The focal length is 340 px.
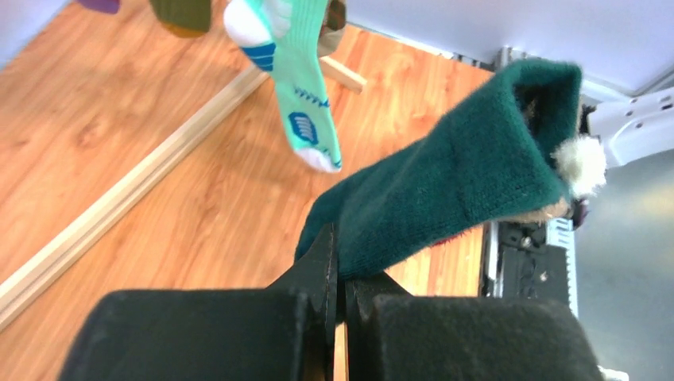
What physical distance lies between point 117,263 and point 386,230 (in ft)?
1.334

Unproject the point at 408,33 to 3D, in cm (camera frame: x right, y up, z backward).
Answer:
(13.2, 32.5, -69.0)

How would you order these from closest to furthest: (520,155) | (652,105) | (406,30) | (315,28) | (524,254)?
1. (520,155)
2. (315,28)
3. (652,105)
4. (524,254)
5. (406,30)

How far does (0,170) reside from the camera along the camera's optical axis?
0.409m

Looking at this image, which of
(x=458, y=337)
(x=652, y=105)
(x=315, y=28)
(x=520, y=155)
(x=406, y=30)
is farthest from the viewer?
(x=406, y=30)

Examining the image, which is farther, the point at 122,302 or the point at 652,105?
the point at 652,105

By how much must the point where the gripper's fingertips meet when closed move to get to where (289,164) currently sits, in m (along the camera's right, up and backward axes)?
(-0.074, 0.059, -0.330)

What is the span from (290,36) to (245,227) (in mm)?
242

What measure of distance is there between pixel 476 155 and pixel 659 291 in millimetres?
619

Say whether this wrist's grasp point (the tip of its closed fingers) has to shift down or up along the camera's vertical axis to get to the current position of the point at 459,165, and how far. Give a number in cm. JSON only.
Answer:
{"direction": "up", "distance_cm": 2.5}

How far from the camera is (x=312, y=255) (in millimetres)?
107

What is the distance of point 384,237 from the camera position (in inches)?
3.59

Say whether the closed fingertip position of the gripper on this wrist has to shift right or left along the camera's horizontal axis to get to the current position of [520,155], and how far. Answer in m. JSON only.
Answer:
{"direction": "right", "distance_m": 0.038}

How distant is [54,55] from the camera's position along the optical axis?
487 mm

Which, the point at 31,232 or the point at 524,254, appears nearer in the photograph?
the point at 31,232

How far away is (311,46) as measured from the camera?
273 millimetres

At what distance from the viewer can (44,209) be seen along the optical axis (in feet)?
1.307

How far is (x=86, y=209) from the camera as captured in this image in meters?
0.407

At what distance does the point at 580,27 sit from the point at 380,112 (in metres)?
0.403

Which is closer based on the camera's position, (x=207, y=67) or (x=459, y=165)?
(x=459, y=165)

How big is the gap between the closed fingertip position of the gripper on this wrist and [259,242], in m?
0.298

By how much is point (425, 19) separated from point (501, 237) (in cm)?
43.9

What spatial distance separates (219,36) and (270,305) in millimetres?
616

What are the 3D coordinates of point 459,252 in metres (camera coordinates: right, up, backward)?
(0.160, -0.079, -0.468)

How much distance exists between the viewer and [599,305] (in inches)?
18.53

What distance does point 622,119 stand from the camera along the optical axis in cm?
36.4

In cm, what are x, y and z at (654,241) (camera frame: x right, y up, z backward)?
(48.9, -7.5, -53.1)
